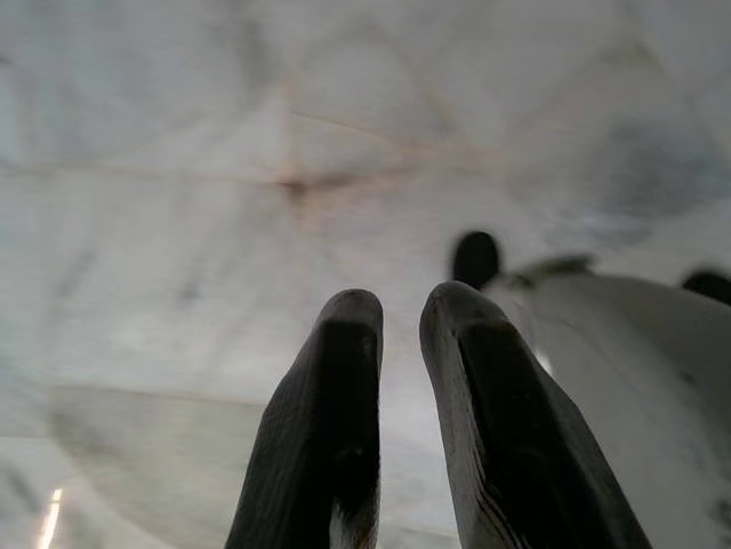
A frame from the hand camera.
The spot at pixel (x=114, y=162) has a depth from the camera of 78.2 centimeters.
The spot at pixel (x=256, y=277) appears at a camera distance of 66.2 centimeters.
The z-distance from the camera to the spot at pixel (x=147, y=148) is 75.1 centimeters.
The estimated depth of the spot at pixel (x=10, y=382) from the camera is 77.3 centimeters.
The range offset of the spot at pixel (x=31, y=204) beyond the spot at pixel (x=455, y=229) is 18.5 centimeters.
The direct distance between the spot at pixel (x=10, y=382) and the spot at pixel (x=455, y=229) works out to 77.4 centimeters.
